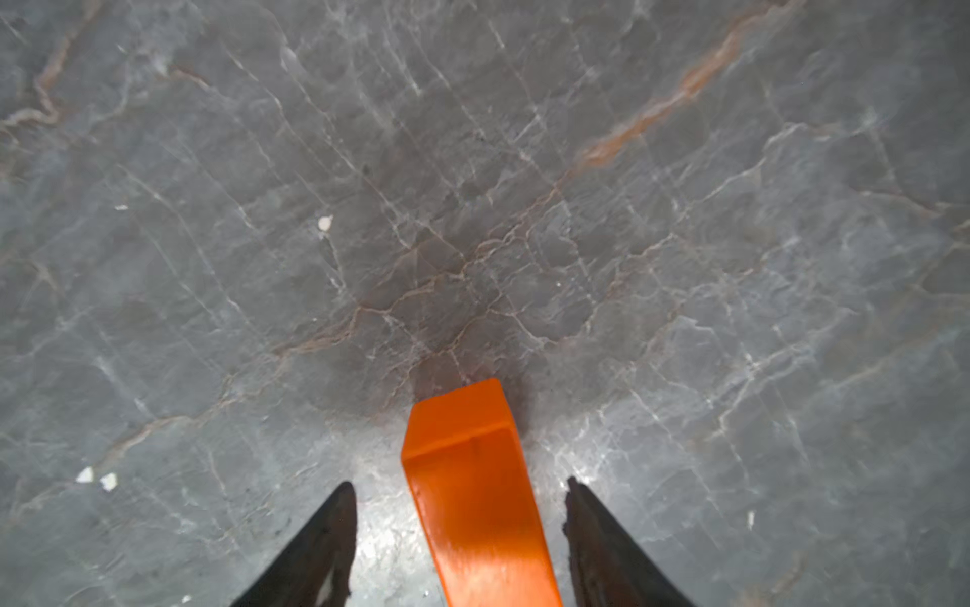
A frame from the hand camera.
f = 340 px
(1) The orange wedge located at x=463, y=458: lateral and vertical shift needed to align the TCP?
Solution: 0.002 meters to the left; 0.018 meters up
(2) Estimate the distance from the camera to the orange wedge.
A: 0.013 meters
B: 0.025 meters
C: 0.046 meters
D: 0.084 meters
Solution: D
